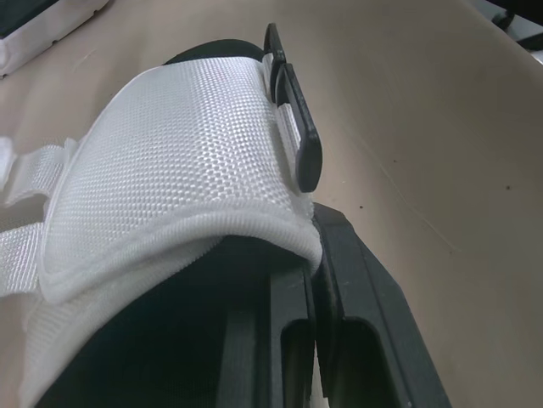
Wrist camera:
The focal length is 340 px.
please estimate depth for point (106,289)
approximately 6.5 cm
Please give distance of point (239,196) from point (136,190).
approximately 2.6 cm
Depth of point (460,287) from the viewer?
approximately 10.7 cm
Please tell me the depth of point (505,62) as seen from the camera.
approximately 15.3 cm
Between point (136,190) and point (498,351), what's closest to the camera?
point (136,190)
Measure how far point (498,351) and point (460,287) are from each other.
approximately 2.0 cm
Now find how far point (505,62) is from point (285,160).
approximately 14.2 cm
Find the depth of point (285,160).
approximately 7.3 cm
